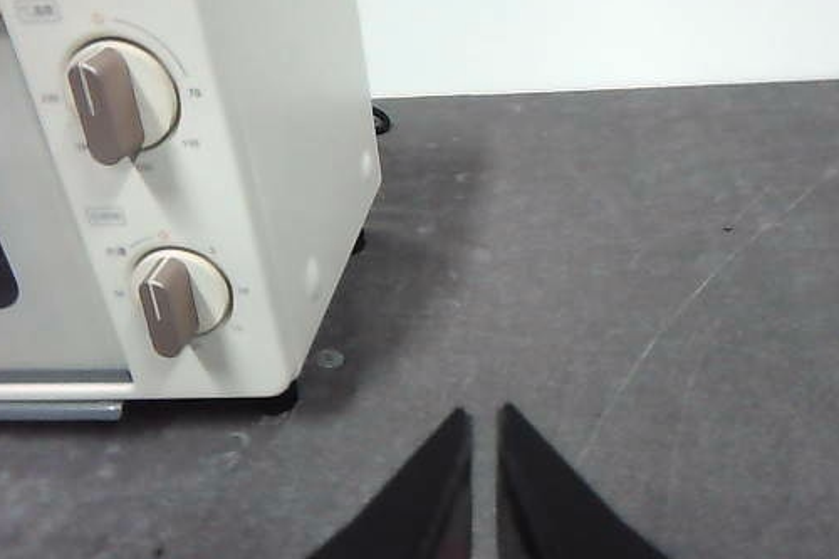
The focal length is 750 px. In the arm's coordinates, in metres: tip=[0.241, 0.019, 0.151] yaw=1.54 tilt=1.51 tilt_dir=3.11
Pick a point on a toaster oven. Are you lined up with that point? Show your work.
Toaster oven: pixel (155, 167)
Where the gripper would land if lowered vertically: below the picture
Error right in the picture ≈ -0.108 m
Error up in the picture ≈ 0.144 m
Picture right, in the arm's axes = (cos(yaw), sin(yaw)) = (cos(1.54), sin(1.54)) = (0.031, 1.000)
Picture up, in the arm's axes = (-sin(yaw), cos(yaw)) = (-1.000, 0.031)
Move = error right × picture right + error up × picture up = -0.108 × (0.031, 1.000) + 0.144 × (-1.000, 0.031) = (-0.147, -0.104) m
New position = tip + move = (0.241, 0.019) + (-0.147, -0.104) = (0.094, -0.085) m
Length of the move = √((-0.147)² + (-0.104)²) = 0.180 m
Lined up (within 0.02 m)? 0.180 ≥ 0.02, so no
